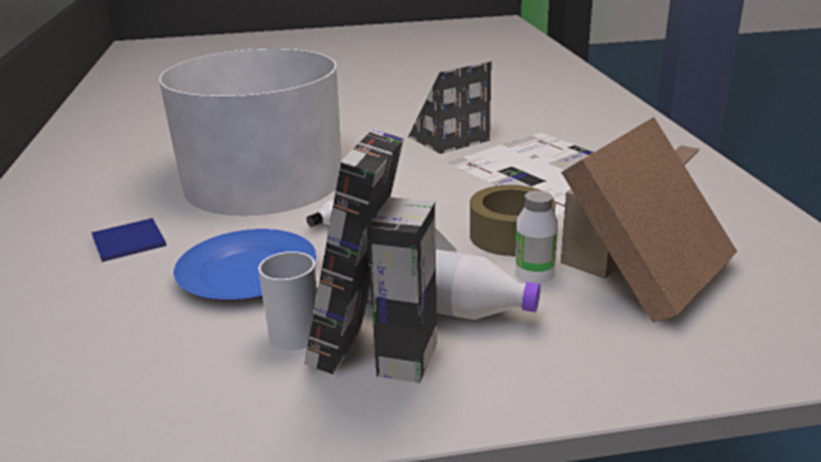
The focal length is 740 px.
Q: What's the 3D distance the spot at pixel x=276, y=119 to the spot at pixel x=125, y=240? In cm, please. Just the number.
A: 24.9
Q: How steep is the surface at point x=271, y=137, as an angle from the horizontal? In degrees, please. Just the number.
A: 89
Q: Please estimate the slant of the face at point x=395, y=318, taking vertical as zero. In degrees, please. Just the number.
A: 0
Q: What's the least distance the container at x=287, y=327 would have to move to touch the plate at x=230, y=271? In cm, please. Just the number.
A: 3.9
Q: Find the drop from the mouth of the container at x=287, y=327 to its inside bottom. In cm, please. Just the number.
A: 7.9
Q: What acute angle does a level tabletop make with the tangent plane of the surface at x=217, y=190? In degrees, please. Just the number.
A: 88
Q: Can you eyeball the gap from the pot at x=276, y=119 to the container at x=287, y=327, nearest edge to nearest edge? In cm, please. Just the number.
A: 26.7
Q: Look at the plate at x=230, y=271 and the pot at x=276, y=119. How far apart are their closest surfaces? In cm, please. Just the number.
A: 7.3
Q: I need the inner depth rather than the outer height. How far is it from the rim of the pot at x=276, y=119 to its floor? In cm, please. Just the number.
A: 16.6
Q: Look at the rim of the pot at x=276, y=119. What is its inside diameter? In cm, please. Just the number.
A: 24.2
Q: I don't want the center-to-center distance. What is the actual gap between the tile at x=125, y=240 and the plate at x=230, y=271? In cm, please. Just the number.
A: 5.6
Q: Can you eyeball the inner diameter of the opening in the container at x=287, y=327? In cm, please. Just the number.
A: 5.2
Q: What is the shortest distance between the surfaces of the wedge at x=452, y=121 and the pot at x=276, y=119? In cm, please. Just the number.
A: 15.7
